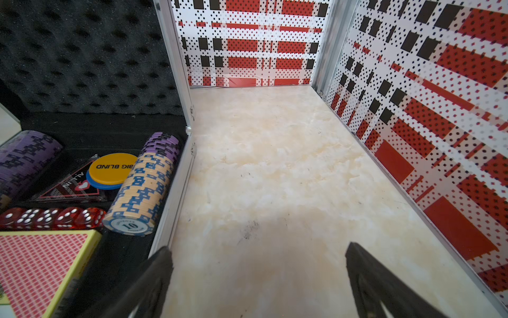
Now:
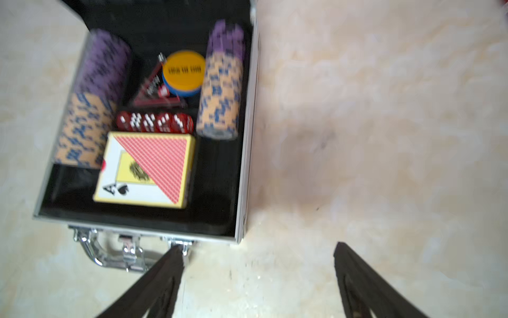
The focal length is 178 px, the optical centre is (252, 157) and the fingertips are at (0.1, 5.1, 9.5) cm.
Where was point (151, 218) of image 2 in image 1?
out of view
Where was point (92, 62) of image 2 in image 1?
[4, 155]
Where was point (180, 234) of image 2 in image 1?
out of view
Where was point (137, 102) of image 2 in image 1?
[43, 197]
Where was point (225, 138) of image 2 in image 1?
[139, 233]
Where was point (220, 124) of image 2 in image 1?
[133, 213]
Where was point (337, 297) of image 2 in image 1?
out of view
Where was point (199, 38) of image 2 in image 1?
[138, 144]
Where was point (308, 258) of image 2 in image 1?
out of view
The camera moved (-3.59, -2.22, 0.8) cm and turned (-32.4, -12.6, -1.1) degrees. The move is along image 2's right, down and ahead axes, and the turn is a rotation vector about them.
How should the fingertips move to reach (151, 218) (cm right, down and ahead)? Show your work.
Match in image 1: out of view, so can't triangulate
Estimated depth ≈ 15.7 cm
Right of the camera ≈ -8.9 cm
Down from the camera ≈ 5.0 cm
Offset = (right, down, depth) - fingertips = (-8.9, 5.0, 15.7) - (0.1, 5.1, 9.5) = (-9.0, -0.1, 6.2) cm
If I closed now, would that point be between the fingertips? no
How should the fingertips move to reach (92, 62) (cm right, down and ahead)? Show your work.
Match in image 1: (4, 155)
Lens distortion: small
Without the rotation = (4, 155) rotated by (32.4, 12.6, 1.1) degrees = (65, 52)
Parallax in x = 65 - 92 = -27 px
Pixels from centre = 65 - 252 = -187 px
Depth = (focal length × move right - pixels from centre × move ahead) / parallax = (178 × (-3.59) - (-187) × 0.8) / (-27) = (-639.02 - (-149.6)) / (-27) = -489.42 / (-27) = 18.1 cm
Right of the camera ≈ -16.4 cm
Down from the camera ≈ -9.0 cm
Offset = (right, down, depth) - fingertips = (-16.4, -9.0, 18.1) - (0.1, 5.1, 9.5) = (-16.5, -14.1, 8.6) cm
If I closed now, would that point be between the fingertips? no
